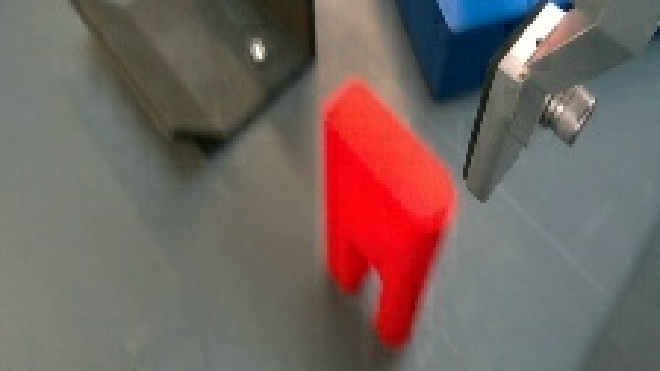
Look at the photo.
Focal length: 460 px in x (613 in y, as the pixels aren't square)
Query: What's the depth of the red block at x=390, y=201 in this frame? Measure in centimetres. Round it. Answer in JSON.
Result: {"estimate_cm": 16}
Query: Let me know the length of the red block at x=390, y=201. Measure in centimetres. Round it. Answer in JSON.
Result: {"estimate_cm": 10}
